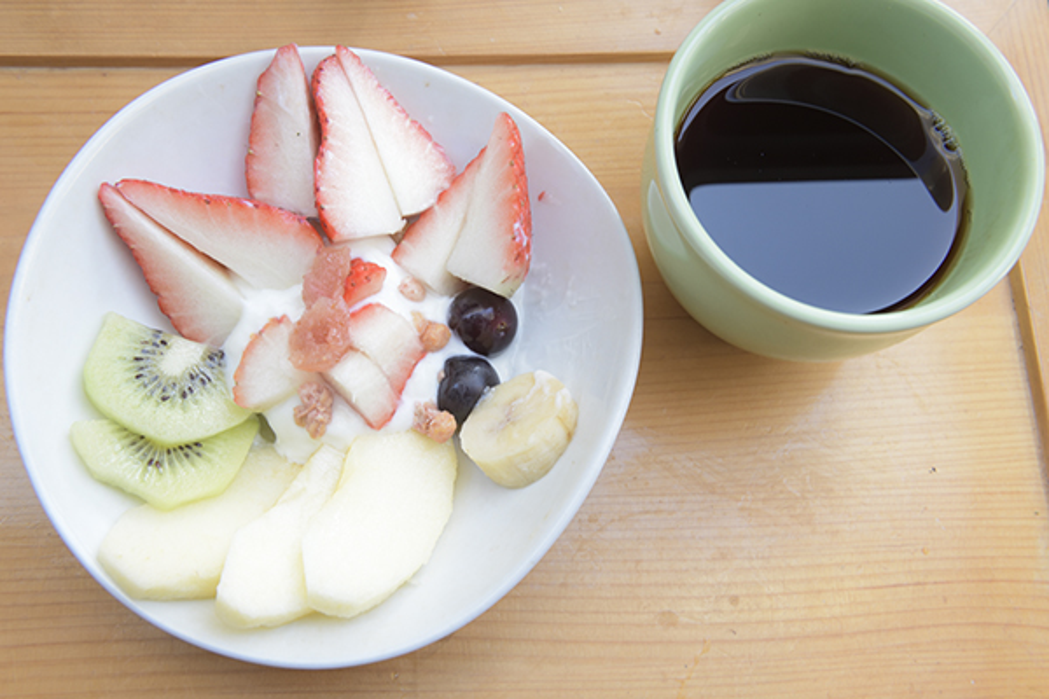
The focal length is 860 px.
Find the true width of the banana slice at pixel [520, 429]. Report lengths in mm. Tell me briefly.
About 29 mm.
How long is the pear slice at pixel [191, 533], measured along its longest visible side, in mm? Tell me briefly.
Approximately 52 mm.
Quick question, how long is the strawberry slice with white core at pixel [233, 231], in mm? Tell me briefly.
54 mm, roughly.
Quick one: is the white ceramic bowl at pixel [208, 158] under 70 mm wide?
No
